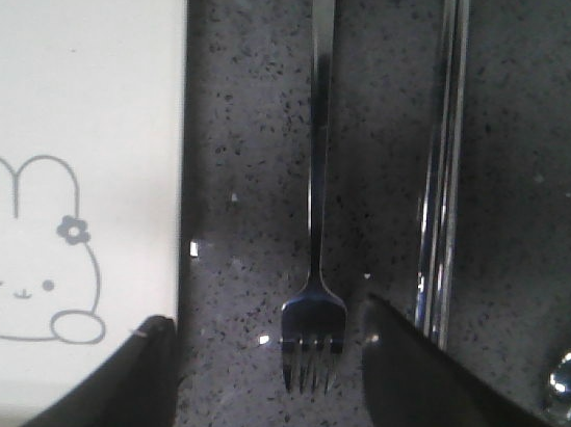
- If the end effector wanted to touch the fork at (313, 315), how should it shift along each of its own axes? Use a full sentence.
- Shift 1.5 cm to the right, 3.3 cm down and 6.7 cm forward.
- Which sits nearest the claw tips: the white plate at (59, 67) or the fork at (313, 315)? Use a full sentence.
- Looking at the white plate and the fork at (313, 315), the one closer to the robot's fingers is the fork.
